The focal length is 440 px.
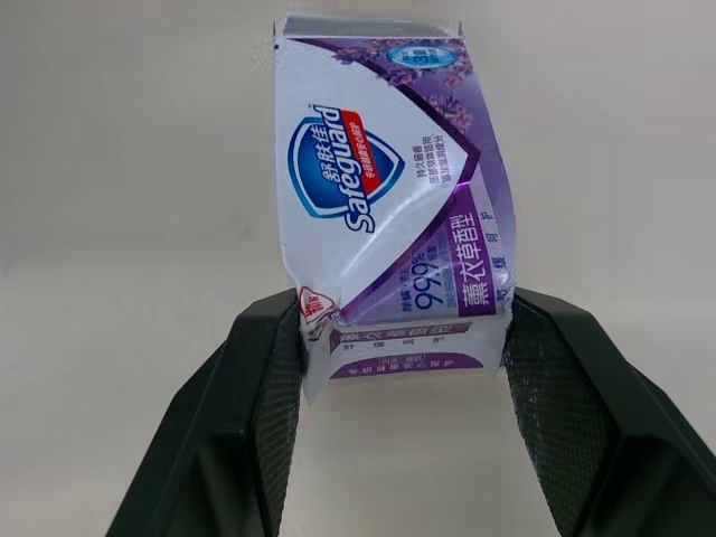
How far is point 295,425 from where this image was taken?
3.36 inches

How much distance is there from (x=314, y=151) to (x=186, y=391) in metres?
0.06

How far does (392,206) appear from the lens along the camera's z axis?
0.298ft

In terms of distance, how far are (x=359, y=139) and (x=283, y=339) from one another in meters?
0.05

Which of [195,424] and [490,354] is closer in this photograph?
[195,424]

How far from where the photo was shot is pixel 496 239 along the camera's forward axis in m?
0.09

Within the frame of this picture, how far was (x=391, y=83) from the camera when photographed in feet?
0.35

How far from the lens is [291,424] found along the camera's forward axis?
0.267 feet

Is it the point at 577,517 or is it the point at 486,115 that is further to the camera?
the point at 486,115

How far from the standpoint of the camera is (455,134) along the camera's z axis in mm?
99

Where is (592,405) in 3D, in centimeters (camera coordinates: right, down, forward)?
(3.3, 2.0, 6.2)

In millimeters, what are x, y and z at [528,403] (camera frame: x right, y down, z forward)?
(32, 26, 84)

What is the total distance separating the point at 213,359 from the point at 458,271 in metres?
0.05

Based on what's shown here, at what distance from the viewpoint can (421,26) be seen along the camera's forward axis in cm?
12.1

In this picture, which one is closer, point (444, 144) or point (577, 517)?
point (577, 517)

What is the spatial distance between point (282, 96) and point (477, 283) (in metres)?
0.07

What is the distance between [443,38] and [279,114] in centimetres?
5.0

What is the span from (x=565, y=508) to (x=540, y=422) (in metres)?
0.01

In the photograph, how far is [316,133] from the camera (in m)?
0.10

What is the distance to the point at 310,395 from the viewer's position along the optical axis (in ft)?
0.32

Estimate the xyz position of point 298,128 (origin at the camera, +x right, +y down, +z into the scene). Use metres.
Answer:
(-0.015, -0.033, 0.103)
